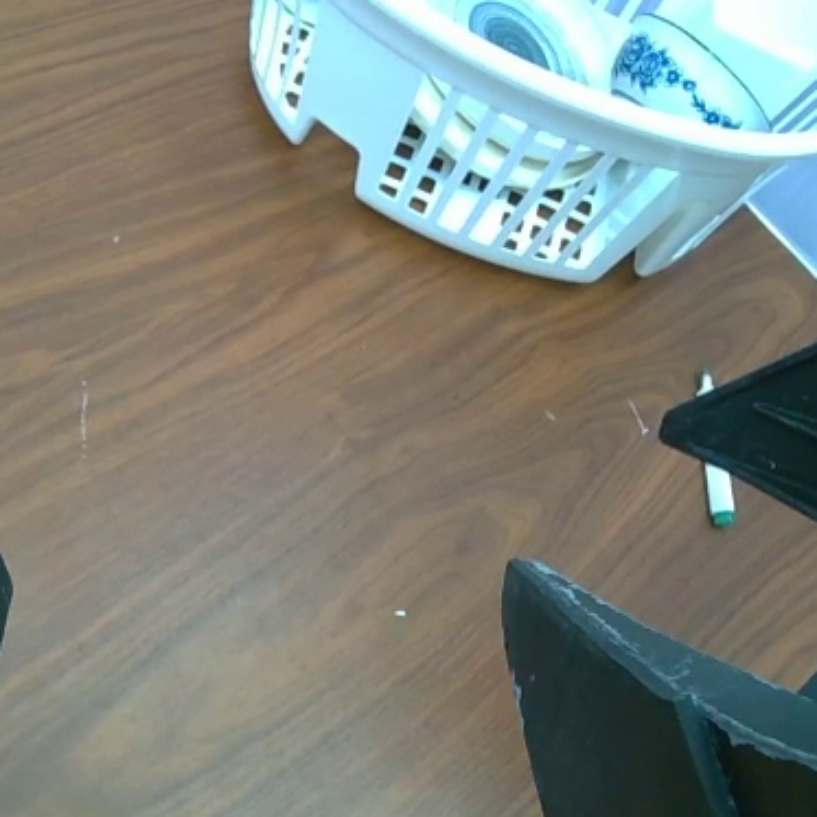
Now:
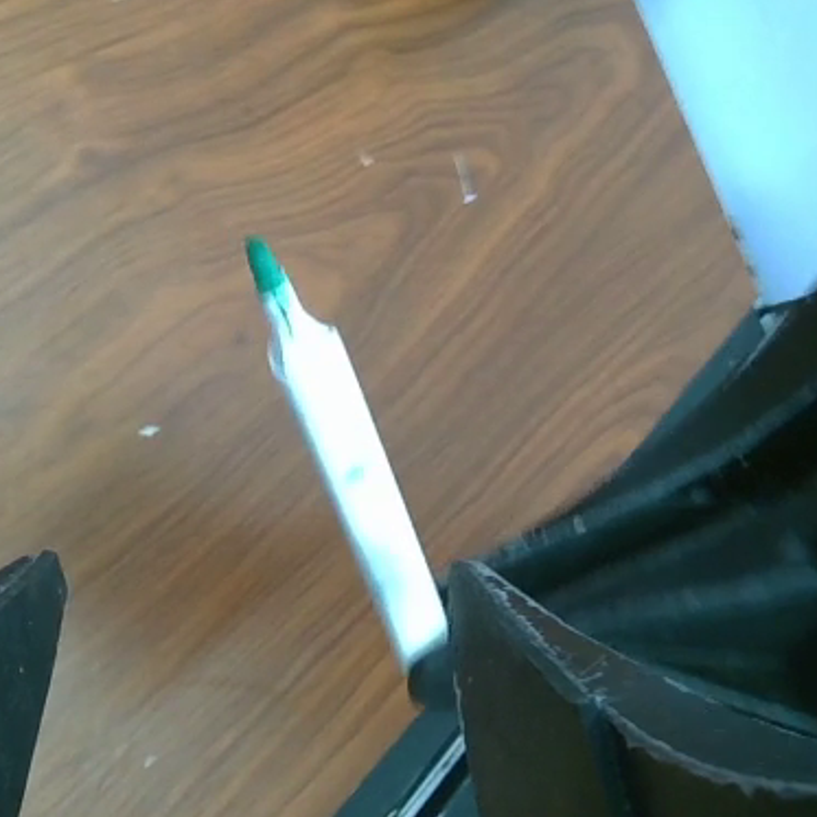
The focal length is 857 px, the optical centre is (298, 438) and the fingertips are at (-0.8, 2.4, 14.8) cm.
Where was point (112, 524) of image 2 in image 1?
[378, 676]
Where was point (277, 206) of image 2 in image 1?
[483, 457]
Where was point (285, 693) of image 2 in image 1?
[522, 811]
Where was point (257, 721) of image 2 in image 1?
out of view
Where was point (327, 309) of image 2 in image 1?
[529, 524]
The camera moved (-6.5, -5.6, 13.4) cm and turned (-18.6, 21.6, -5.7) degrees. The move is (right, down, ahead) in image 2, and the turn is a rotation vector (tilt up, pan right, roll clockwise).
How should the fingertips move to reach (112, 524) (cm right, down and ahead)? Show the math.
In image 1: (378, 676)
Lens distortion: small
Without the rotation = (378, 676) rotated by (18.6, -21.6, 5.7) degrees = (38, 383)
Shift in y = 383 - 524 = -141 px
Pixels from centre = 383 - 438 = -55 px
Depth = (focal length * move down - pixels from centre * move ahead) / shift = (857 * (-5.6) - (-55) * 13.4) / (-141) = (-4799.2 - (-737)) / (-141) = -4062.2 / (-141) = 28.8 cm
Right of the camera = (x - centre x) * depth / focal length = (112 - 298) * 28.8 / 857 = -6.3 cm
Down from the camera = (y - centre y) * depth / focal length = (524 - 438) * 28.8 / 857 = 2.9 cm
Offset = (right, down, depth) - fingertips = (-6.3, 2.9, 28.8) - (-0.8, 2.4, 14.8) = (-5.5, 0.5, 14.0) cm
Between the fingers? no
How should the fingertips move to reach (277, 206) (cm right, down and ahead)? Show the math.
In image 1: (483, 457)
Lens distortion: small
Without the rotation = (483, 457) rotated by (18.6, -21.6, 5.7) degrees = (166, 171)
Shift in x = 166 - 277 = -111 px
Pixels from centre = 166 - 298 = -132 px
Depth = (focal length * move right - pixels from centre * move ahead) / shift = (857 * (-6.5) - (-132) * 13.4) / (-111) = (-5570.5 - (-1768.8)) / (-111) = -3801.7 / (-111) = 34.2 cm
Right of the camera = (x - centre x) * depth / focal length = (277 - 298) * 34.2 / 857 = -0.8 cm
Down from the camera = (y - centre y) * depth / focal length = (206 - 438) * 34.2 / 857 = -9.3 cm
Offset = (right, down, depth) - fingertips = (-0.8, -9.3, 34.2) - (-0.8, 2.4, 14.8) = (0.0, -11.7, 19.4) cm
Between the fingers? no
